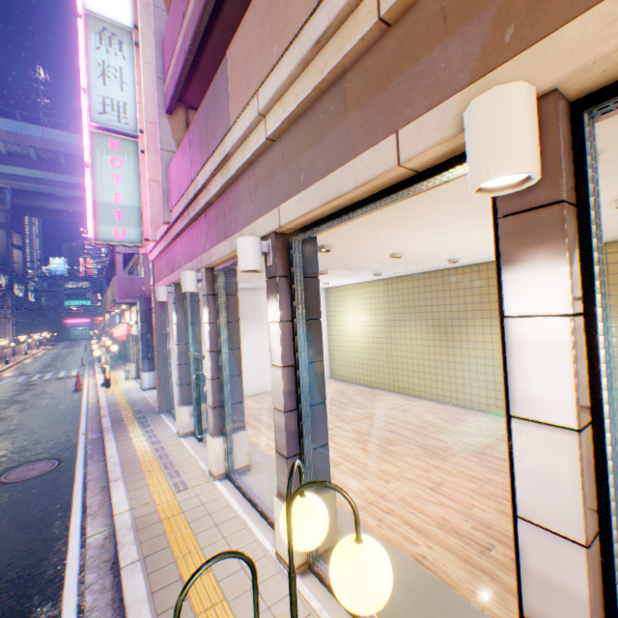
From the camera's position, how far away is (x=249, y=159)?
4.12 m

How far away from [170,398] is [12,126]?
4481cm

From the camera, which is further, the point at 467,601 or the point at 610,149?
the point at 467,601

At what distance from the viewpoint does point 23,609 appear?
3770 millimetres

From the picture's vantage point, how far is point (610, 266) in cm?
679

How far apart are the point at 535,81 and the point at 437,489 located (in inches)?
232

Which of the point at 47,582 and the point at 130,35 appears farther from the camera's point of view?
the point at 130,35

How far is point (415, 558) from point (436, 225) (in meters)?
4.52

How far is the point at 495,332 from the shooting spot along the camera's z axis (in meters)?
8.77

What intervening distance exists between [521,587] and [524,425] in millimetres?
935

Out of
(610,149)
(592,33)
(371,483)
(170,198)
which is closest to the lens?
(592,33)

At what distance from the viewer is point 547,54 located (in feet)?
5.01

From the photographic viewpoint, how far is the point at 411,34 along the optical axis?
2152 mm

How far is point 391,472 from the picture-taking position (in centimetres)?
605

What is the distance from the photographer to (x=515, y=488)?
69.2 inches

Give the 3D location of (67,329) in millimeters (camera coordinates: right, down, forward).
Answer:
(-59298, 5089, 75750)

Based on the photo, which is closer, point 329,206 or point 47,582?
point 329,206

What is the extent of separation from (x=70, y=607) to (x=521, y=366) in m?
5.64

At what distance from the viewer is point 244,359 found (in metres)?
12.7

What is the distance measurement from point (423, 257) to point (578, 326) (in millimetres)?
6221

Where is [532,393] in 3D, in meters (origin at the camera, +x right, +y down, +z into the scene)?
(1.21, 0.46, 1.67)

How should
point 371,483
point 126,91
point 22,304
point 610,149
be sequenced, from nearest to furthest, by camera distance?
point 610,149 → point 371,483 → point 126,91 → point 22,304

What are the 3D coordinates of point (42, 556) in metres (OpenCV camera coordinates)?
(-4.00, 3.71, 4.63)
